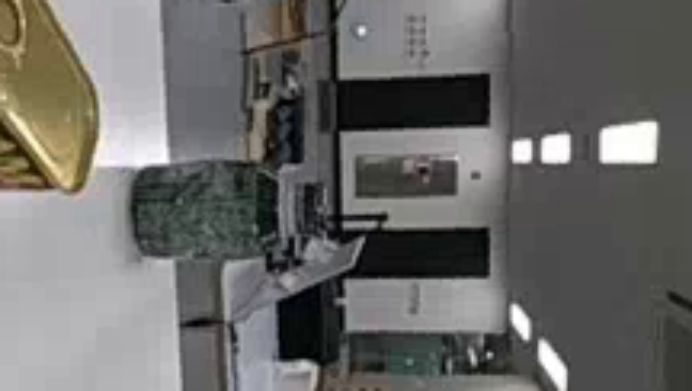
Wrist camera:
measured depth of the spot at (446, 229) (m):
9.38
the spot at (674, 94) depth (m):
4.56
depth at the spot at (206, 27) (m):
4.06
